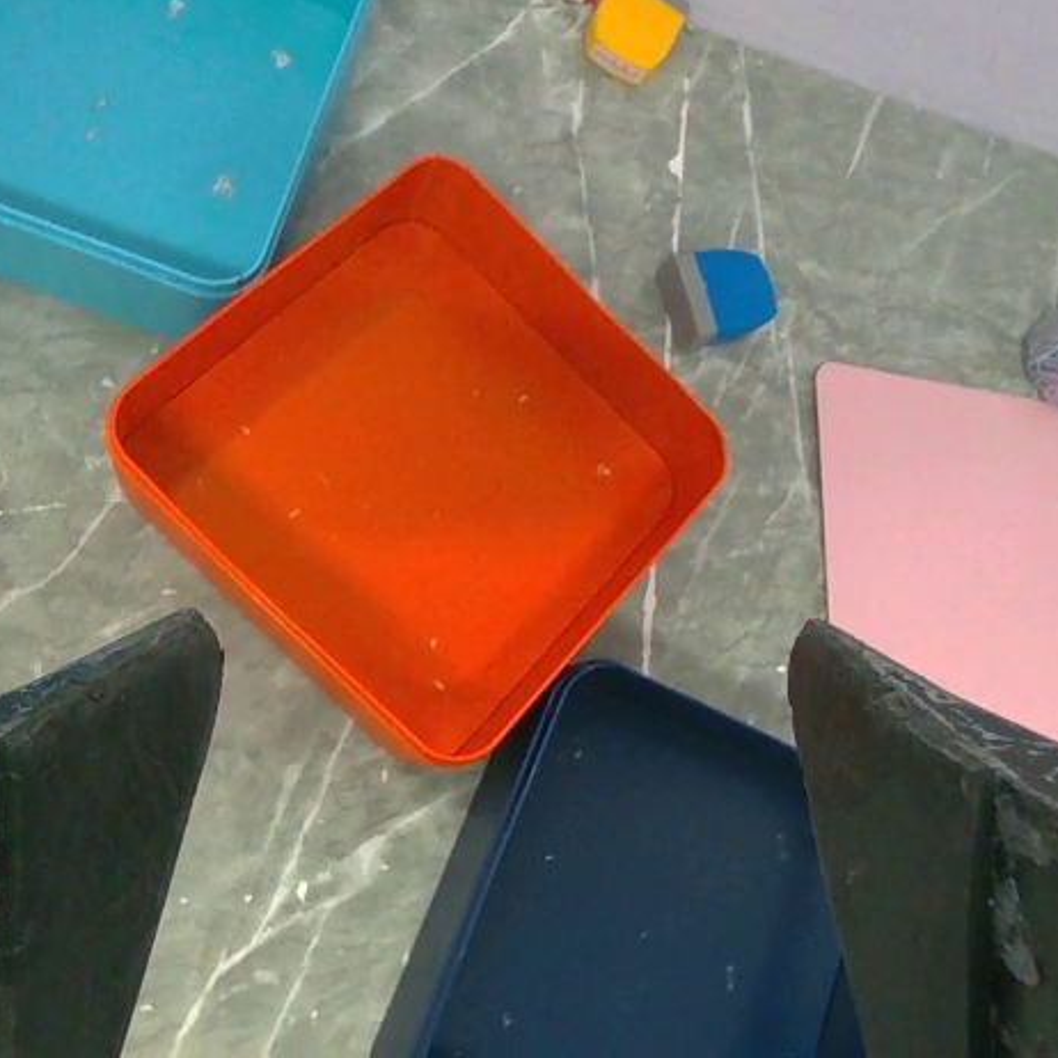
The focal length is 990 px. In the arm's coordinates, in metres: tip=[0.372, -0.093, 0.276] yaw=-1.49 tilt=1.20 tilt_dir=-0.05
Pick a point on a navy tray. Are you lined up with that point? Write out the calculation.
Navy tray: pixel (626, 930)
Where the gripper would land if lowered straight down: (299, 738)
Gap right in the picture ≈ 0.140 m
Gap up in the picture ≈ -0.074 m
Picture right, in the arm's axes = (cos(yaw), sin(yaw)) = (cos(-1.49), sin(-1.49)) = (0.081, -0.997)
Picture up, in the arm's axes = (-sin(yaw), cos(yaw)) = (0.997, 0.081)
Move = gap right · picture right + gap up · picture up = 0.140 · (0.081, -0.997) + (-0.074) · (0.997, 0.081) = (-0.062, -0.146) m
Target = tip + move = (0.372, -0.093) + (-0.062, -0.146) = (0.310, -0.239) m
Distance to move = √((-0.062)² + (-0.146)²) = 0.159 m
Lined up (within 0.02 m)? 0.159 ≥ 0.02, so no
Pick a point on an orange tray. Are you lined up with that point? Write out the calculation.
Orange tray: pixel (417, 452)
Where the gripper would land if lowered straight down: (299, 738)
Gap right in the picture ≈ 0.039 m
Gap up in the picture ≈ 0.123 m
Picture right, in the arm's axes = (cos(yaw), sin(yaw)) = (cos(-1.49), sin(-1.49)) = (0.081, -0.997)
Picture up, in the arm's axes = (-sin(yaw), cos(yaw)) = (0.997, 0.081)
Move = gap right · picture right + gap up · picture up = 0.039 · (0.081, -0.997) + 0.123 · (0.997, 0.081) = (0.126, -0.029) m
Target = tip + move = (0.372, -0.093) + (0.126, -0.029) = (0.498, -0.122) m
Distance to move = √(0.126² + (-0.029)²) = 0.129 m
Lined up (within 0.02 m)? 0.129 ≥ 0.02, so no
